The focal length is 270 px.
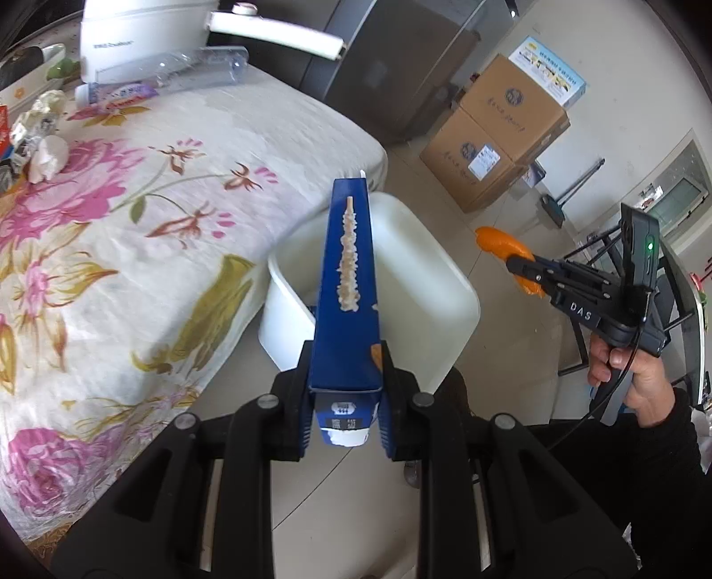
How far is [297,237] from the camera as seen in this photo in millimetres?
269

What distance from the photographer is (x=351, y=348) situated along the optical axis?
0.313 ft

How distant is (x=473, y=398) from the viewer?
60.5 centimetres

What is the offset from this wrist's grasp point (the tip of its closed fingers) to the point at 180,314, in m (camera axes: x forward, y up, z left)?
(0.013, 0.014, 0.099)

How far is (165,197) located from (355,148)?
22.3 cm

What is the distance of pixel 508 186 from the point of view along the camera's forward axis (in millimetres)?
991

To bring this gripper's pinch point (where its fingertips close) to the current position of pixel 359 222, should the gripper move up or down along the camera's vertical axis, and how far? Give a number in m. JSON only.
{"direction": "up", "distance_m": 0.066}

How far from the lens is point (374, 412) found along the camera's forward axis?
96mm

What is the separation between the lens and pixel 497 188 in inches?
37.08

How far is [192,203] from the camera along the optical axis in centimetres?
18.0

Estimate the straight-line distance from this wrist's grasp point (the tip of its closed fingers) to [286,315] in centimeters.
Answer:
16.1

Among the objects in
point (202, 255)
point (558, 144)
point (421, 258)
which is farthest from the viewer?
point (558, 144)

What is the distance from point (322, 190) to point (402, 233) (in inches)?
6.85

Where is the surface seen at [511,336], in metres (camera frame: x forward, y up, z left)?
(0.787, -0.190, -0.568)

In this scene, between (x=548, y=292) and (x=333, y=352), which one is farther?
(x=548, y=292)

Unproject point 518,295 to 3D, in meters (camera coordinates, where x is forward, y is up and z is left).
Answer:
(0.922, -0.058, -0.689)

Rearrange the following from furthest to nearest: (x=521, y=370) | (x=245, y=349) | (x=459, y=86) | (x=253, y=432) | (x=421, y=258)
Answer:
(x=459, y=86)
(x=521, y=370)
(x=245, y=349)
(x=421, y=258)
(x=253, y=432)

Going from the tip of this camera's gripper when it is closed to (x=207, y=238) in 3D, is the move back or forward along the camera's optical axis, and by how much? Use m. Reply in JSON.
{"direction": "forward", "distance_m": 0.042}

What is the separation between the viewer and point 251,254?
18.4cm

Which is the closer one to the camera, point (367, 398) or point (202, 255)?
point (367, 398)

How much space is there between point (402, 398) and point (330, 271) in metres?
0.07

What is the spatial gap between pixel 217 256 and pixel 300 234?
0.378 ft

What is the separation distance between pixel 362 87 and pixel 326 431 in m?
0.62

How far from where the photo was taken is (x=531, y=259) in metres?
0.22

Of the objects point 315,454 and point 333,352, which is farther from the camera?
point 315,454

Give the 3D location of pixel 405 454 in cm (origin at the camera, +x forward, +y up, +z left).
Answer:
(6.6, -5.0, -1.8)

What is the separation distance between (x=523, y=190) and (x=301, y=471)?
2.18 meters
